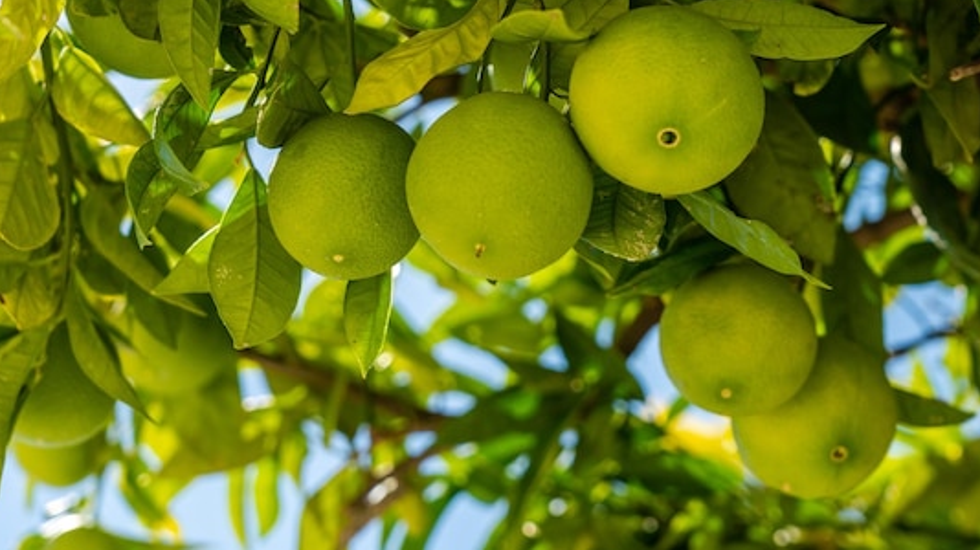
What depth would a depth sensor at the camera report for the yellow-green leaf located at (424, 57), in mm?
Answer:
853 mm
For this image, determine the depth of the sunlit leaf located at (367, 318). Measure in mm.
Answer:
939 mm
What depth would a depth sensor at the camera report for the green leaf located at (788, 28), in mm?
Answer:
859 mm
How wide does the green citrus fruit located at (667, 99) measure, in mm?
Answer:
74 mm
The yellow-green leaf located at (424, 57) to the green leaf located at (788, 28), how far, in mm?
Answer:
143 mm
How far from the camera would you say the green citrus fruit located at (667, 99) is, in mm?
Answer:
811 mm
